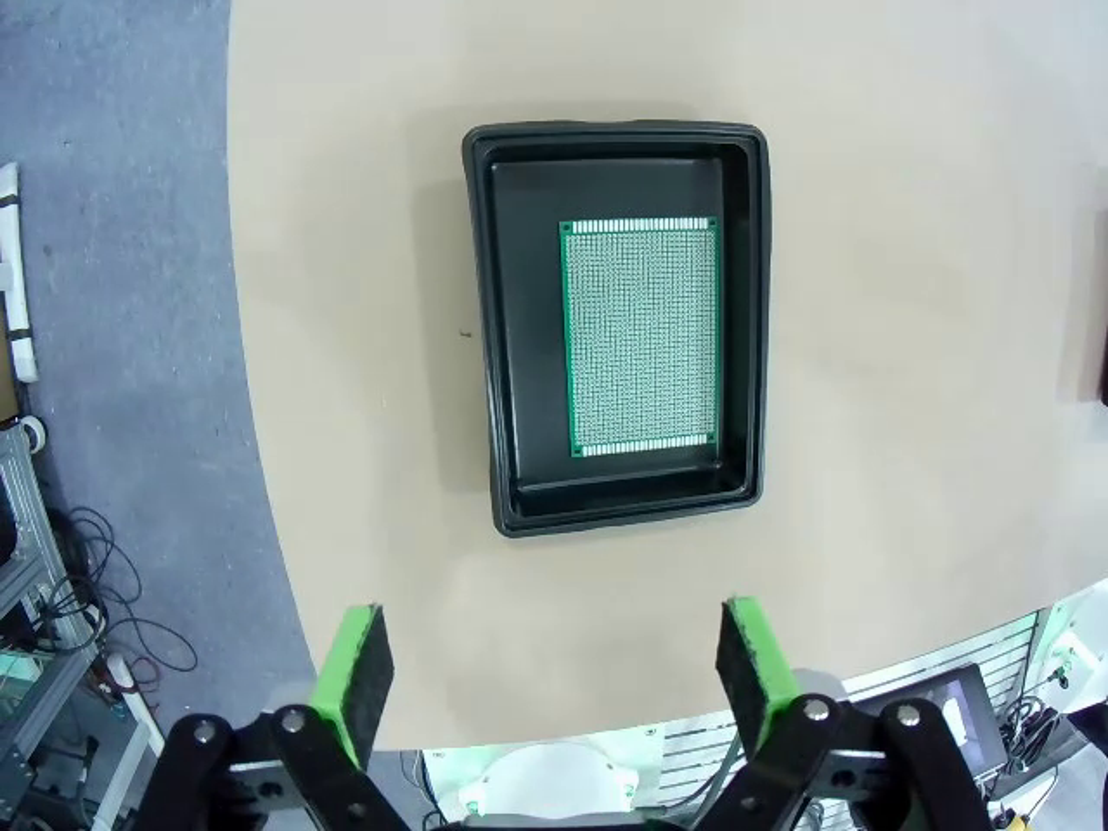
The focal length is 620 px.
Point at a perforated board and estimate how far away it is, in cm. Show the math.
Position in the image: (639, 338)
Edges: (638, 219), (649, 451)
Size in pixels = sqrt((649 - 638)^2 + (451 - 219)^2) = 232 px
Real size ≈ 11.9 cm
Depth = focal length * real size / size in pixels = 620 * 11.9 / 232 = 31.8 cm
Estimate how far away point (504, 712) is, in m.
0.374
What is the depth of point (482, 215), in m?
0.250
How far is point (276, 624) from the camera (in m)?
1.291
